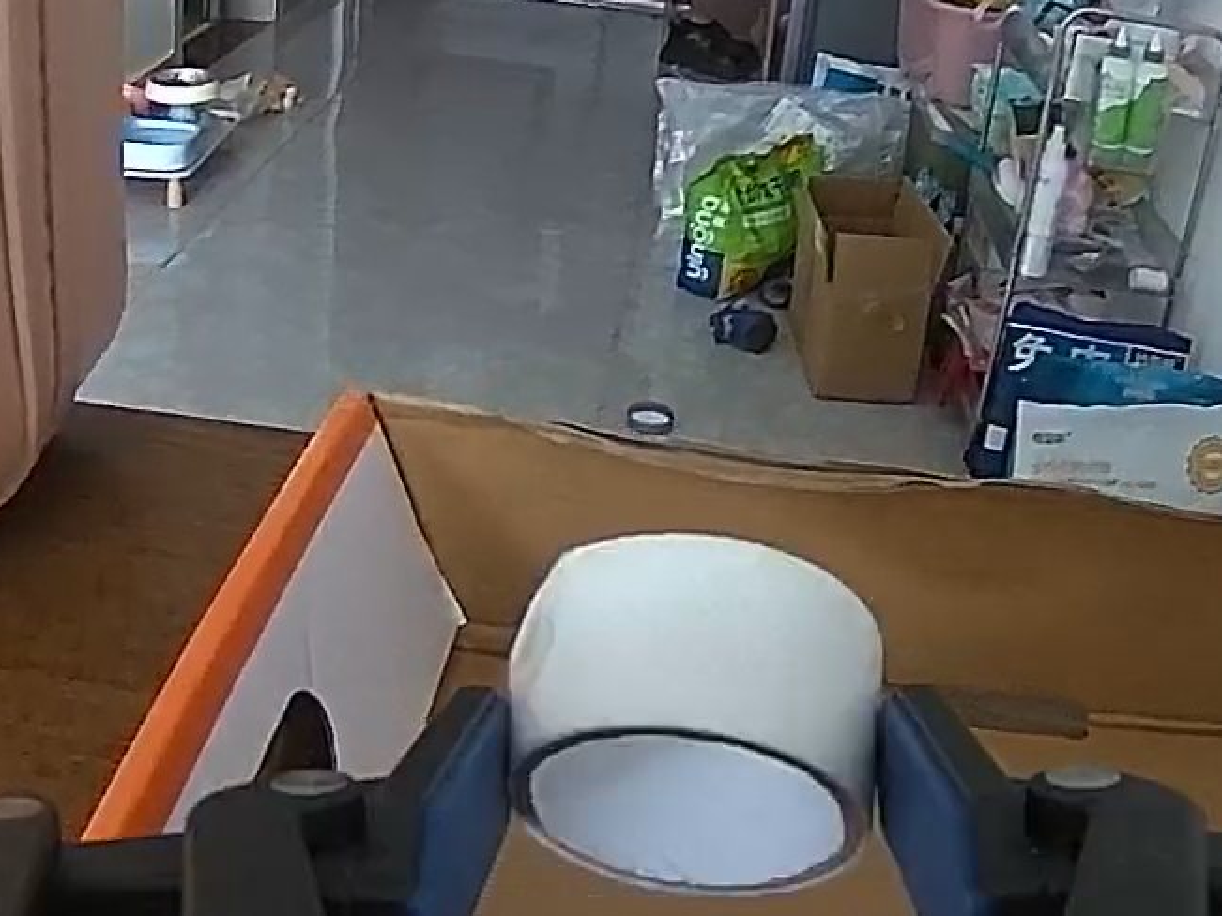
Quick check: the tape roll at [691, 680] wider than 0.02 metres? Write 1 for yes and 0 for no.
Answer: 1
